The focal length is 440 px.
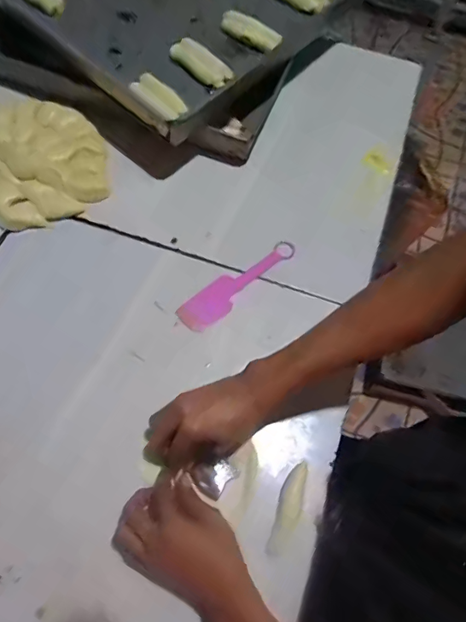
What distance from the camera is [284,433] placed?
1.650 ft

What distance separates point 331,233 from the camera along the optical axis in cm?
76.7

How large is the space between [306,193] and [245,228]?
0.134 meters

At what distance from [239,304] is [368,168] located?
0.304 metres

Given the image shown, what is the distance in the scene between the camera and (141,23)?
70.3 cm

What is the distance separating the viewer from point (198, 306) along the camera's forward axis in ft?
1.863

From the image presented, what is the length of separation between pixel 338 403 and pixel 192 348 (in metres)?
0.188

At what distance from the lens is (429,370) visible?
1332 millimetres

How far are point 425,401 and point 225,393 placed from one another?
3.822ft

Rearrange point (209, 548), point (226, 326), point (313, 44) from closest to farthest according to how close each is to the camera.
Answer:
point (209, 548)
point (226, 326)
point (313, 44)

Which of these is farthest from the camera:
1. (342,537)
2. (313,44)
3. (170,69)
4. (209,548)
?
(313,44)

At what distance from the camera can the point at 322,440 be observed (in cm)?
50.2

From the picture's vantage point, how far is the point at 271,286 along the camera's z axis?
23.07 inches

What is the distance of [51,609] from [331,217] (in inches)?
26.21

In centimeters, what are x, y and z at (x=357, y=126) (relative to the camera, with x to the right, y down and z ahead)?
(24.8, -36.6, 94.7)

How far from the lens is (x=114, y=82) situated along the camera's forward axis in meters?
0.615

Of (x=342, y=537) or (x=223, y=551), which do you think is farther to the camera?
(x=342, y=537)

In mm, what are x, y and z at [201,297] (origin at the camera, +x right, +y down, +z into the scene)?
(-42, -16, 573)

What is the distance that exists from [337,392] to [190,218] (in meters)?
0.472

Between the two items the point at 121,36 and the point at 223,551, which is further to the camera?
the point at 121,36

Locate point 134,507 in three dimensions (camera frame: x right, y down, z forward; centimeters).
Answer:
(-9.8, 19.6, 41.4)

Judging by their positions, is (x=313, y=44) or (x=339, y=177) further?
(x=313, y=44)

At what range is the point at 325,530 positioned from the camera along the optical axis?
0.450 metres
